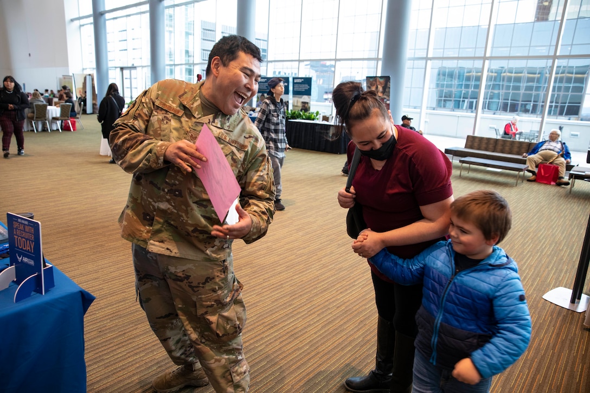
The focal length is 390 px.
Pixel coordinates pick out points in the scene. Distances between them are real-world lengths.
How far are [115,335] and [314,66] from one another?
11933 millimetres

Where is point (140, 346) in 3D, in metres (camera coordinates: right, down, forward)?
(-0.89, 0.87, 2.25)

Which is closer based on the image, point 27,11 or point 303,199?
point 303,199

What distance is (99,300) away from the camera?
2.71 meters

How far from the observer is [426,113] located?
1133cm

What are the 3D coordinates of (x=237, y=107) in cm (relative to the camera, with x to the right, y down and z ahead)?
(-21, -32, 141)

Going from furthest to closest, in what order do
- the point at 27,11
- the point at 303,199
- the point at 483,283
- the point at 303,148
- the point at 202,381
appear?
the point at 27,11 → the point at 303,148 → the point at 303,199 → the point at 202,381 → the point at 483,283

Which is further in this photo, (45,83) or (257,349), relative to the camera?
(45,83)

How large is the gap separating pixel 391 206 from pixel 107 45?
22.4 metres

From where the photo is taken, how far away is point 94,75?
65.7 feet

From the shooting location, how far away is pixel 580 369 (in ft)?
7.45

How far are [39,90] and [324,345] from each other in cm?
2386

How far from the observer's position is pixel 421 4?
34.3 feet

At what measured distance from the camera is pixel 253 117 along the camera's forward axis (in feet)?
32.2

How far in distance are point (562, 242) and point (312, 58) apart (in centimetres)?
1032

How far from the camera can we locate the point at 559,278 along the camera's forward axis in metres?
3.46

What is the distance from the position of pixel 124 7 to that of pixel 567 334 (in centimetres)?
2107

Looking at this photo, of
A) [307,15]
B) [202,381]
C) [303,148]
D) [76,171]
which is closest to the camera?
[202,381]

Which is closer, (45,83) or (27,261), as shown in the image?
(27,261)

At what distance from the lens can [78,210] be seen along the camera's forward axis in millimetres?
4691

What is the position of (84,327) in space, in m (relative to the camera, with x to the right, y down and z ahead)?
(-1.30, 0.81, 2.40)

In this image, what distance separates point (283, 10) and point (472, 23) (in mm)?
6501

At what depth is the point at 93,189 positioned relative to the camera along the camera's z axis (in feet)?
18.6
